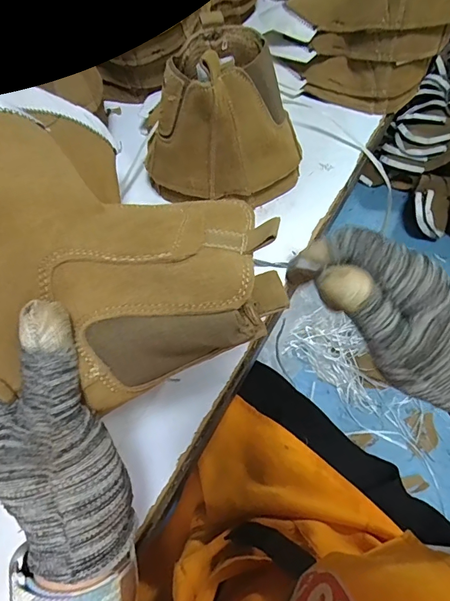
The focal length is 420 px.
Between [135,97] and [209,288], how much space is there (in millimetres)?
485

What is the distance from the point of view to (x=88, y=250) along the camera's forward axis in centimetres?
20.2

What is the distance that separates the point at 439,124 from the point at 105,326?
1.60 m

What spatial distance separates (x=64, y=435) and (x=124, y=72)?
0.53 meters

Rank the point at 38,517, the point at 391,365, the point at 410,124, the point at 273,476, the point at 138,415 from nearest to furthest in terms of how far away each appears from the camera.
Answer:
the point at 38,517 → the point at 391,365 → the point at 138,415 → the point at 273,476 → the point at 410,124

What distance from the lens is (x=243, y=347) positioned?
15.55 inches

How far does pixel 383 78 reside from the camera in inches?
21.23

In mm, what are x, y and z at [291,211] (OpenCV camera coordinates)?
(77, -104, 488)

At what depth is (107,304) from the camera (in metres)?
0.21

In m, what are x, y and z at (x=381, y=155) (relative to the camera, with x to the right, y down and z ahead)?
(0.570, -0.529, 1.522)

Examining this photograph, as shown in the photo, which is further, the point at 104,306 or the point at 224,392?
the point at 224,392

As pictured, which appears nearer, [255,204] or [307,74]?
[255,204]

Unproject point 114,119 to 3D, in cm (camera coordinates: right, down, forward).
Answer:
(-15.4, -25.2, 58.3)

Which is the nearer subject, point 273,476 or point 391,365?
point 391,365

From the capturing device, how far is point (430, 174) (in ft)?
4.83

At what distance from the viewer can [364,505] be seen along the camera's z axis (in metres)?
0.46

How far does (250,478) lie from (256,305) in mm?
370

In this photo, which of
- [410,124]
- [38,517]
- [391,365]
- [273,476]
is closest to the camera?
[38,517]

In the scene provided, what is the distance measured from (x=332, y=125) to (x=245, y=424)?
16.30 inches

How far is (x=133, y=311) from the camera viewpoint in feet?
0.67

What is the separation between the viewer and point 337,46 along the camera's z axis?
55.2cm

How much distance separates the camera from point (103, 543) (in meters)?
0.20

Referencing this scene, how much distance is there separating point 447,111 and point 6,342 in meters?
1.65
